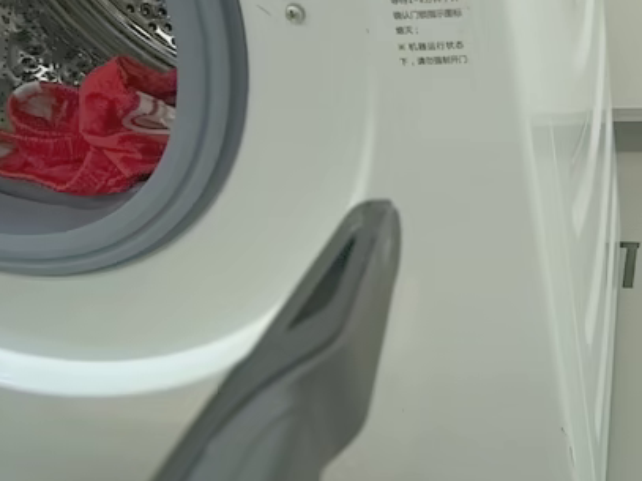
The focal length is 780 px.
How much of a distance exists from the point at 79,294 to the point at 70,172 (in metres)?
0.077

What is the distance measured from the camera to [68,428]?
52.7 centimetres

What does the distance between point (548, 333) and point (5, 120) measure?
1.294ft

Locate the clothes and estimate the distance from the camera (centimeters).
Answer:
[79, 130], 51.1 centimeters

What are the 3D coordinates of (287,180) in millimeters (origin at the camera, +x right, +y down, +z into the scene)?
(-15, -29, 381)

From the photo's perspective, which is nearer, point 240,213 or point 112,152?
point 240,213

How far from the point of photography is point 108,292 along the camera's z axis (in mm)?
472

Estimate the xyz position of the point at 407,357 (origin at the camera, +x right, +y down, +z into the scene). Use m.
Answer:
(0.044, 0.059, 0.403)

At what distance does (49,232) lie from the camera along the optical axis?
46.1 cm

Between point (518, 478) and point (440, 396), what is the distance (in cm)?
7.4

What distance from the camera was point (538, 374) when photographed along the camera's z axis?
1.256 feet

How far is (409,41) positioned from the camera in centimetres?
29.6

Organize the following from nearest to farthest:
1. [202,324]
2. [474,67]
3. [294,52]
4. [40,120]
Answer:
1. [474,67]
2. [294,52]
3. [202,324]
4. [40,120]

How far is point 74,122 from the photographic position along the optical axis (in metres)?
0.520

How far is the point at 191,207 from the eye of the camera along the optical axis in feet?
1.338

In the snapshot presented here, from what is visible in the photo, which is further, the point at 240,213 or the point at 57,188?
the point at 57,188

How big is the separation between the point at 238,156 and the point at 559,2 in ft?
0.555

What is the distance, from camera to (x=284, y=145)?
368mm
